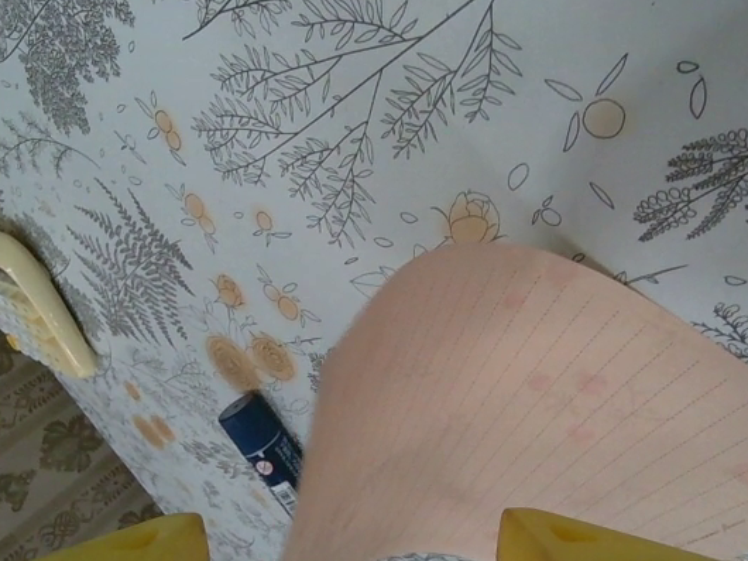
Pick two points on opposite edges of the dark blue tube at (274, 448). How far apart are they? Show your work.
True size ≈ 2.8 cm
Opposite edges: (252, 466), (293, 435)
Size in pixels = √((293 − 252)² + (466 − 435)²) = 51 px
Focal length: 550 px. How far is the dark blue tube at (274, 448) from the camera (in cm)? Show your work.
Distance = focal length × true size / size in pixels = 550 × 2.8 / 51 = 30.2 cm
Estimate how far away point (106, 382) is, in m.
0.472
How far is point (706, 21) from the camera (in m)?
0.105
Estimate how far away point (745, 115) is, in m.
0.110
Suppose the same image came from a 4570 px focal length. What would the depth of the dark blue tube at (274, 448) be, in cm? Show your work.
Distance = focal length × true size / size in pixels = 4570 × 2.8 / 51 = 250.9 cm
